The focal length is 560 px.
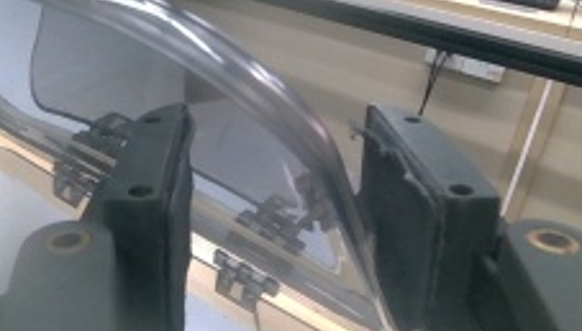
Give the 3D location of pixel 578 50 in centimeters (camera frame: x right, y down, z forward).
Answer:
(46.0, -18.9, 93.7)

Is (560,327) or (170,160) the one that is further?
(170,160)

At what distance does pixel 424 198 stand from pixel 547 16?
1322 mm

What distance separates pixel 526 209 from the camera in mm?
1378

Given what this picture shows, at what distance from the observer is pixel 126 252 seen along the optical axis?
0.073 meters

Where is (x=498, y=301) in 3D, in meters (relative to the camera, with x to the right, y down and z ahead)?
(0.025, 0.017, 0.074)

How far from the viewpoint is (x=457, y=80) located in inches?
51.70

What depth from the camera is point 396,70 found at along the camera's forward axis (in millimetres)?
1371

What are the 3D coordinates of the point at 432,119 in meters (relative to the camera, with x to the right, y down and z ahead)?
(0.333, -0.114, 1.373)

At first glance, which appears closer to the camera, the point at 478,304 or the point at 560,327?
the point at 560,327

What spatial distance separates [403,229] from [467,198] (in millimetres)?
13

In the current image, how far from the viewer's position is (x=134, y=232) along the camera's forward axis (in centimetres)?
7.2

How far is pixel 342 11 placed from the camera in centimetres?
102.0

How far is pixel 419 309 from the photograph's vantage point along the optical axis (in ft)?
0.268

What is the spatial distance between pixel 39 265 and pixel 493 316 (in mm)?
56

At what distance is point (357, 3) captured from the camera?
1.029 meters

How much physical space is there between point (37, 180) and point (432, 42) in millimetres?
810

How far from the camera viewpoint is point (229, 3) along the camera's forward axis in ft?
4.999

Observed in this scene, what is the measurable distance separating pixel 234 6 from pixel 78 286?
5.042 ft
